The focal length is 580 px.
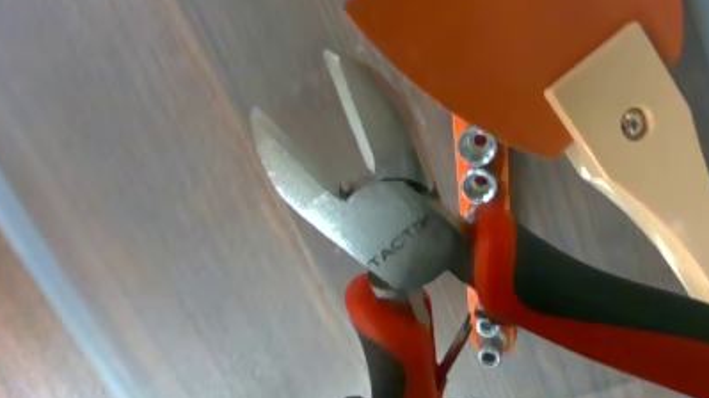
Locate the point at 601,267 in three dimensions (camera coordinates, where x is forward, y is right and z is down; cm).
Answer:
(20.8, 9.2, 2.6)

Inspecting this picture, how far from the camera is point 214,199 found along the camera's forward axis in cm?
24.0

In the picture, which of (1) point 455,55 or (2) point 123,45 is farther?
(2) point 123,45

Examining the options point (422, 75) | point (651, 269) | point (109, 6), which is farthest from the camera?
point (109, 6)

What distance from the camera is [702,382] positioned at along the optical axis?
0.288 feet

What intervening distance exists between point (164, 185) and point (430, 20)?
0.447 feet

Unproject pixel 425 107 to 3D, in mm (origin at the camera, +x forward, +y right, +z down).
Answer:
(206, 26, -33)

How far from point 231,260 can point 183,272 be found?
24 millimetres

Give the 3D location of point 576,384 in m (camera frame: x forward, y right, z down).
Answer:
(0.224, 0.090, 0.075)

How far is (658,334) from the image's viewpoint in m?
0.086

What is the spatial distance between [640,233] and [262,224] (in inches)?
5.73

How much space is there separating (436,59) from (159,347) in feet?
0.619

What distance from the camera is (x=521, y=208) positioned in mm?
210

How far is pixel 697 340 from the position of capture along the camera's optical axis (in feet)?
0.281

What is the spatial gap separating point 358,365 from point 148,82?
14.3 centimetres

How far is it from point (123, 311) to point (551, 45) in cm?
21.5

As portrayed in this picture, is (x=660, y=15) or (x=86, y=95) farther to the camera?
(x=86, y=95)

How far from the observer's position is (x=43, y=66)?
0.242 metres

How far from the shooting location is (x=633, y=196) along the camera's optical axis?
0.168 metres

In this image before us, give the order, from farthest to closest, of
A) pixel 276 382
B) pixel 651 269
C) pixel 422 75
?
pixel 276 382 > pixel 651 269 > pixel 422 75

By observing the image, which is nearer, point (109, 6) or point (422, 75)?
point (422, 75)

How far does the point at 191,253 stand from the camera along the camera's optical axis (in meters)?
0.250

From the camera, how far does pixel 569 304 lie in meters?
0.087
